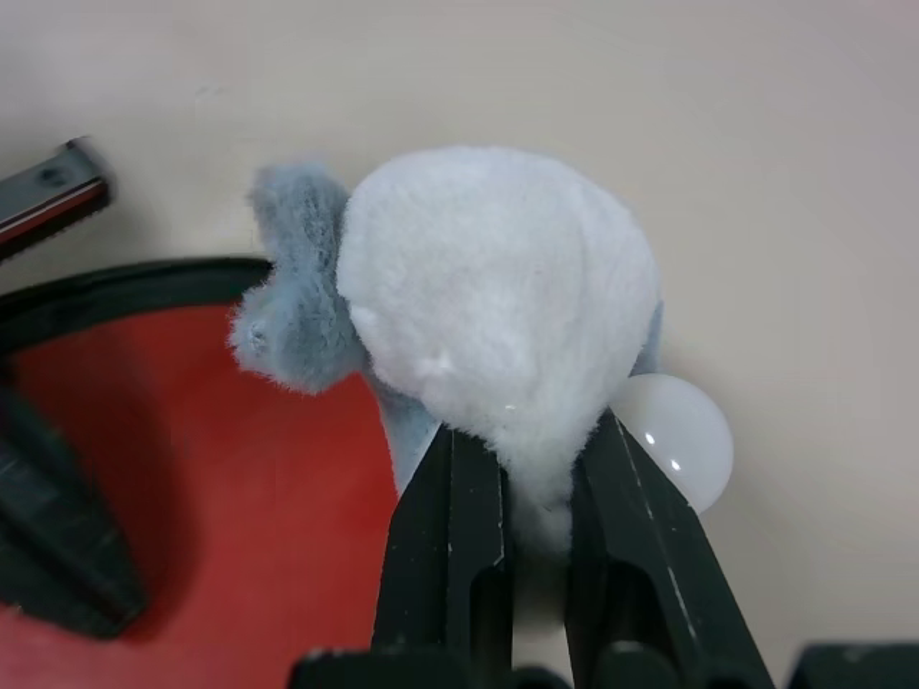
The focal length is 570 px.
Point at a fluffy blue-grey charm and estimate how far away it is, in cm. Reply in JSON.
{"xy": [474, 302], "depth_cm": 7.0}
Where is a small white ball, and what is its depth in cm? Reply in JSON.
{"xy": [682, 438], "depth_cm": 9.7}
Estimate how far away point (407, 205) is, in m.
0.077
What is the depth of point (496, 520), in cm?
6.2
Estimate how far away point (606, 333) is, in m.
0.075
